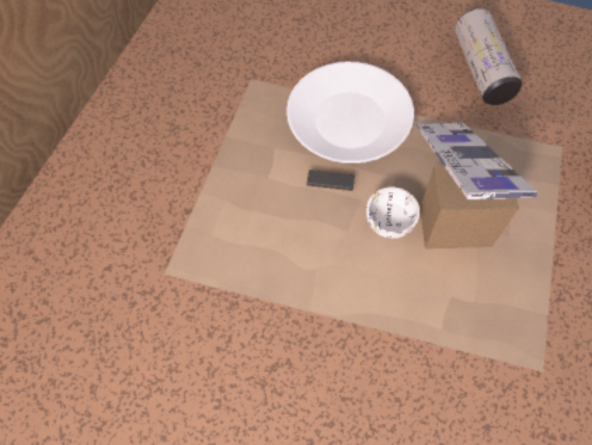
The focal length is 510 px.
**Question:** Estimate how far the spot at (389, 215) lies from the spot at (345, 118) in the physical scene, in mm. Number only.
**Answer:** 155

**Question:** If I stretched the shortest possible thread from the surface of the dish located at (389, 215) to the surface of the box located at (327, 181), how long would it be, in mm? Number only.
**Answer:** 32

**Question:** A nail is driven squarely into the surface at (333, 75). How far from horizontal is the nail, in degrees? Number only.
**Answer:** 57

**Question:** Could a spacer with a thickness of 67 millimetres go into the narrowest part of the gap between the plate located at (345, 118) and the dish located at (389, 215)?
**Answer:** no

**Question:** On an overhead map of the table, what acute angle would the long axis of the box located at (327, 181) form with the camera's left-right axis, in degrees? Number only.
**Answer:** 9

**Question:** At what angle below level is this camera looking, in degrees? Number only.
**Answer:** 62

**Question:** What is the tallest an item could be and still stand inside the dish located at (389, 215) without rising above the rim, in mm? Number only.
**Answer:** 22

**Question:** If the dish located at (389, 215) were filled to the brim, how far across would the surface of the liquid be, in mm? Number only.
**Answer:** 56

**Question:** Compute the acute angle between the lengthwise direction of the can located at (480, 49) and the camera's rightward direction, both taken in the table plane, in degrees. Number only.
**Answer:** 81

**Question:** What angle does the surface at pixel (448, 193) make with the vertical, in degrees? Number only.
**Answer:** 90

